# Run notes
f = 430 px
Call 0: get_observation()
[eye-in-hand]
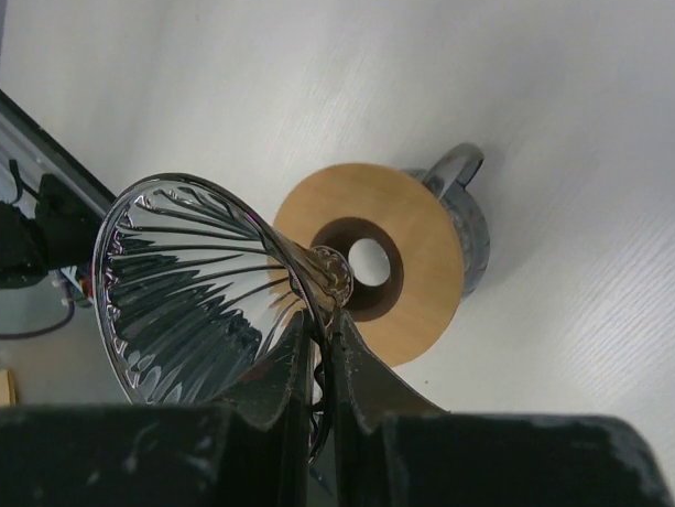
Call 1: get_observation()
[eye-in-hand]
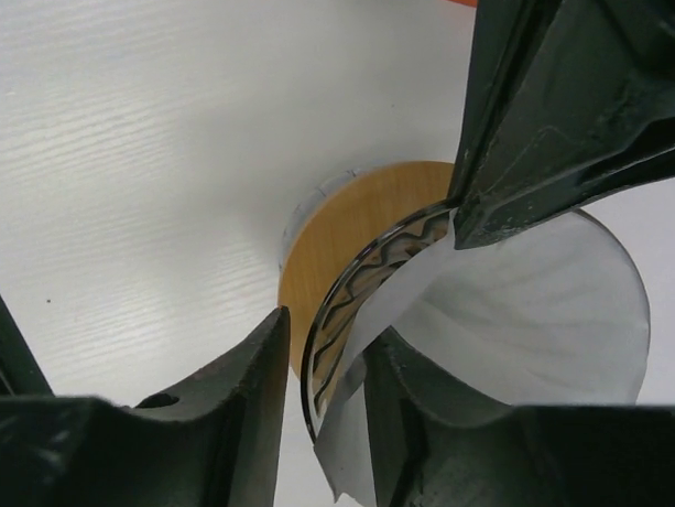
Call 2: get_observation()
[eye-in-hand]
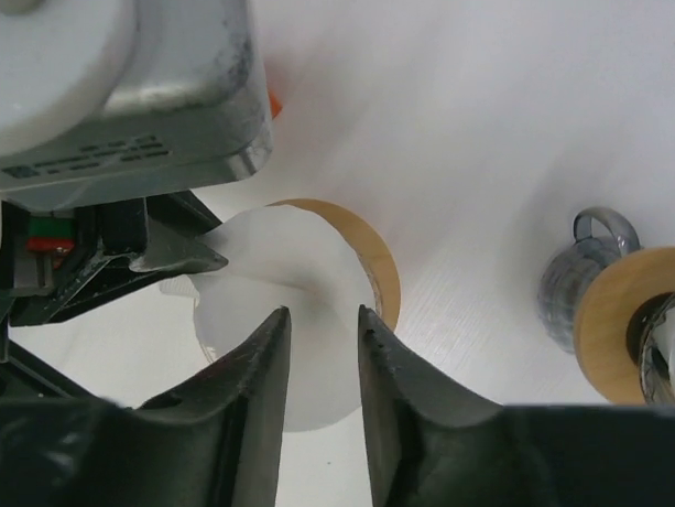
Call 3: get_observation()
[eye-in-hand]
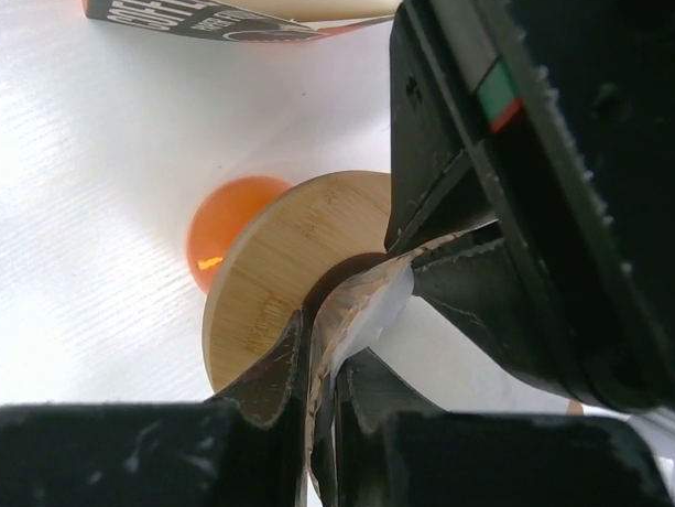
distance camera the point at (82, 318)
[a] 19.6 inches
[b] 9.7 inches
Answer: b
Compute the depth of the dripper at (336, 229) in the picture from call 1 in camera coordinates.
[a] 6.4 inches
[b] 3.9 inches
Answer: a
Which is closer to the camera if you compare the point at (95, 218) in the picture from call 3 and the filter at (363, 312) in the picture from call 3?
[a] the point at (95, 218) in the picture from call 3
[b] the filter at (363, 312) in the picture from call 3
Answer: b
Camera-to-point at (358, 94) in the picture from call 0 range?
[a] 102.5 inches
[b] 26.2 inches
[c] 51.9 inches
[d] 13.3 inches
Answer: d
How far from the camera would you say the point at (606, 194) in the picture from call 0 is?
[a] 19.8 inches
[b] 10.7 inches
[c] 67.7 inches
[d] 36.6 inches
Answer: b
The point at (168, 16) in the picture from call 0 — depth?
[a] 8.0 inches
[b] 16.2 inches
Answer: b
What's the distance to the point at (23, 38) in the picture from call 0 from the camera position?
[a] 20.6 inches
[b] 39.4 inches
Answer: a
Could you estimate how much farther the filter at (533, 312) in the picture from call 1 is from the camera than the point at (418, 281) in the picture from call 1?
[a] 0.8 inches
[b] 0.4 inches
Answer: a
